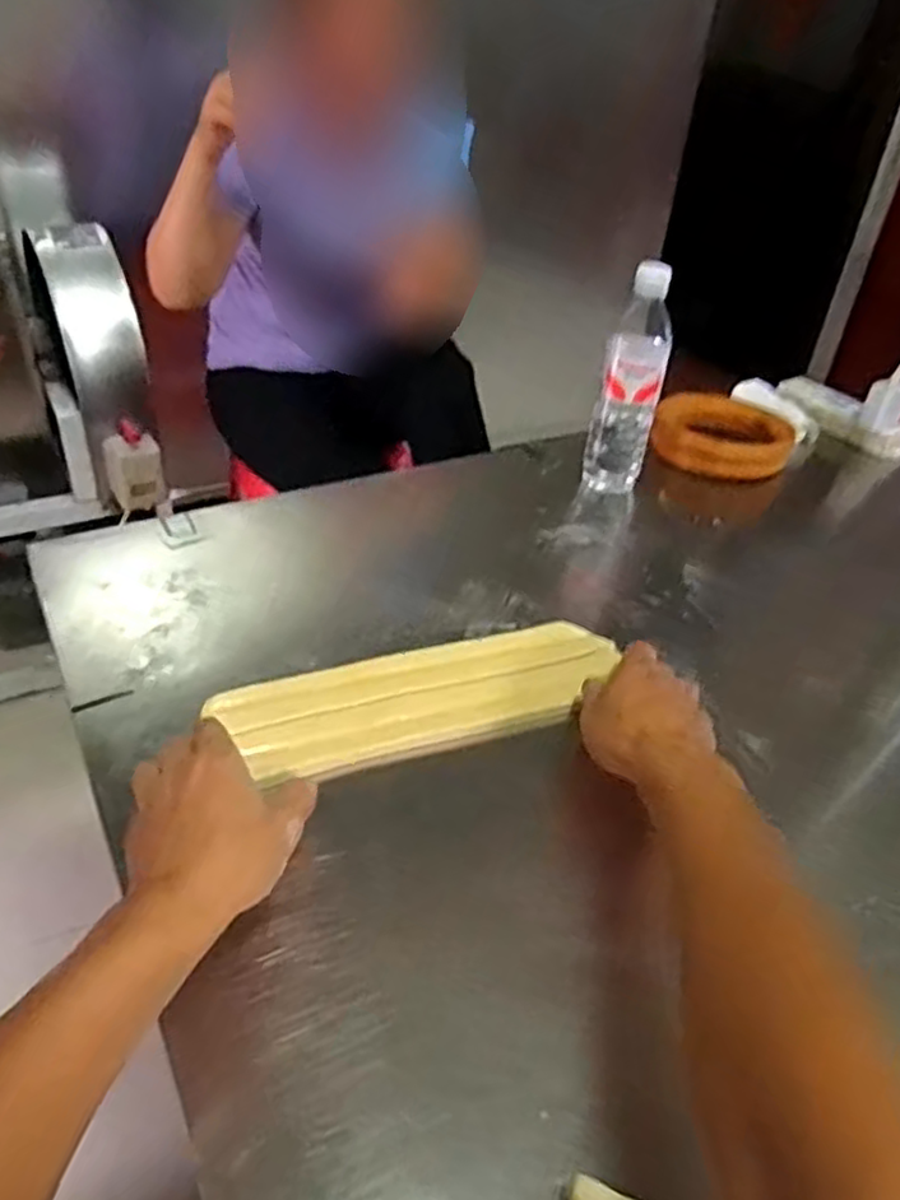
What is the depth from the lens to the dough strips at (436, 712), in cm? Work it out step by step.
Opposite edges: (233, 744), (619, 660)
Actual size across the view ≈ 30.4 cm
Size in the image = √((619 - 233)² + (744 - 660)²) = 395 px
Focal length ≈ 830 px
Depth = focal length · actual size / size in the image = 830 · 30.4 / 395 = 63.9 cm
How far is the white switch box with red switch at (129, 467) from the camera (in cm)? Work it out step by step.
Opposite edges: (124, 418), (143, 511)
Actual size across the view ≈ 16.5 cm
Size in the image = √((143 - 124)² + (511 - 418)²) = 95 px
Depth = focal length · actual size / size in the image = 830 · 16.5 / 95 = 144.2 cm
